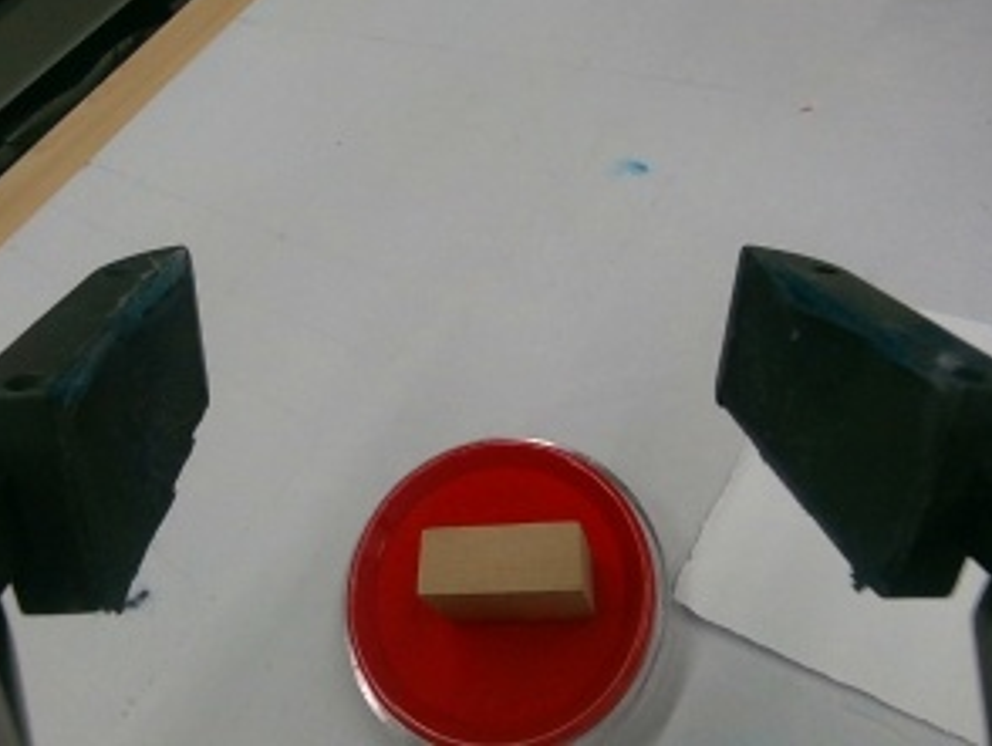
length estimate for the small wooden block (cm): 3.6
